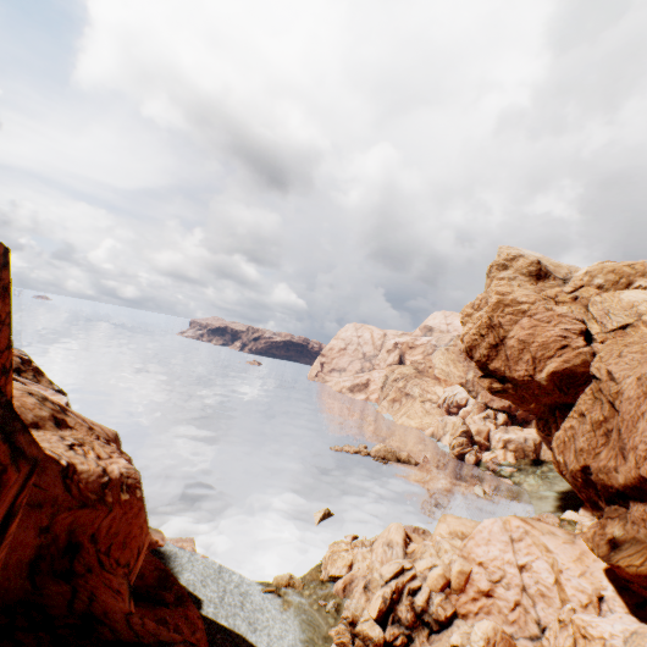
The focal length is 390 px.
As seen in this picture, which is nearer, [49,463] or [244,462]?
[49,463]

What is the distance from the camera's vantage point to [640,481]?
1910 cm

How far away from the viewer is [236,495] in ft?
156

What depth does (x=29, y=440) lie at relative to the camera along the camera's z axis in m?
5.99

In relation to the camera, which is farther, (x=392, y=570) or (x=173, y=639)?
(x=392, y=570)

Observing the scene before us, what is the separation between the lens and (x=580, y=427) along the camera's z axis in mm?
26037

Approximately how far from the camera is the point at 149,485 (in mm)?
45883

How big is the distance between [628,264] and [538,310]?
14.8m

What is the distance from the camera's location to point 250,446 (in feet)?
218

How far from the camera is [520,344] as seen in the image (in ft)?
175

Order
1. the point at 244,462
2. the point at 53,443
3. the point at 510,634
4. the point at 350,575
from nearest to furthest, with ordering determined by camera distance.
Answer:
the point at 53,443
the point at 510,634
the point at 350,575
the point at 244,462

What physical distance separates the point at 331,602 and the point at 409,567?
22.2ft

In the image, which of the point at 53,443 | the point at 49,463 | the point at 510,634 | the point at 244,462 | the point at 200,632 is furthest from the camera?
the point at 244,462

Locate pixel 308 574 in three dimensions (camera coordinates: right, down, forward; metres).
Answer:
(-1.38, 22.89, 35.02)

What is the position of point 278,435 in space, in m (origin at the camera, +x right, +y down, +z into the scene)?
(-8.71, 22.10, 76.11)

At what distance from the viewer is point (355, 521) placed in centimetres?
4683

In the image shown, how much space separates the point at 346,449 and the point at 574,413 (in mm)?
51325

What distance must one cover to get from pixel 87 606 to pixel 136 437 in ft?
188

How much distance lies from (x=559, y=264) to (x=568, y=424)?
5043cm

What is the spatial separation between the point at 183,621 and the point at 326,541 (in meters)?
21.6

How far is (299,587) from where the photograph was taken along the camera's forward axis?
32588 millimetres

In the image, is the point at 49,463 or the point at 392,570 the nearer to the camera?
the point at 49,463

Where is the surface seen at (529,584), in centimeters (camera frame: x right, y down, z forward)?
(1433, 1822, 2681)
